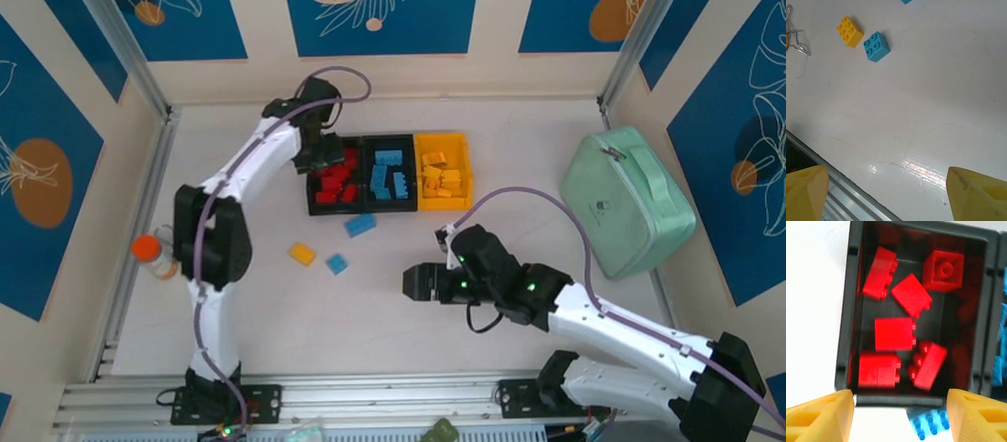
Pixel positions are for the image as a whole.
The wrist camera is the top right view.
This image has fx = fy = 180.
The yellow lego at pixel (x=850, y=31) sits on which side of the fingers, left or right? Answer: left
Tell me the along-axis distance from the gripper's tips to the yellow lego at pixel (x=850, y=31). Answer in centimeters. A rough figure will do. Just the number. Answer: 27
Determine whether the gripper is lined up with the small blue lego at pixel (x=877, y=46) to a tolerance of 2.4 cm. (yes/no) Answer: No.
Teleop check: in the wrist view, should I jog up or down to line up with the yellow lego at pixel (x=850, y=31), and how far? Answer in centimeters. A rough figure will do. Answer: up 5
